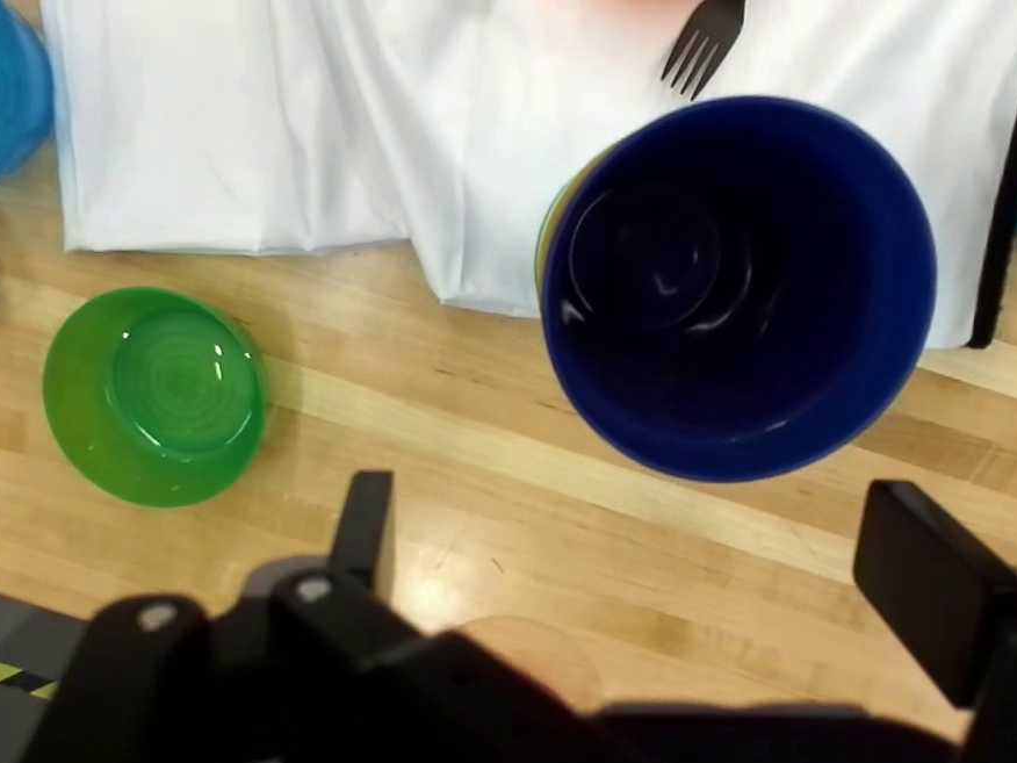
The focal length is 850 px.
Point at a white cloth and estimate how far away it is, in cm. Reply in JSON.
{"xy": [286, 126], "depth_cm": 43.6}
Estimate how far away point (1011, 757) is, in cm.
7.8
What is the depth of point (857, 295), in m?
0.218
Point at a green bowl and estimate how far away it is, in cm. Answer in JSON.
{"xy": [152, 379], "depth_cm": 49.1}
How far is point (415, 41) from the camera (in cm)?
43.2
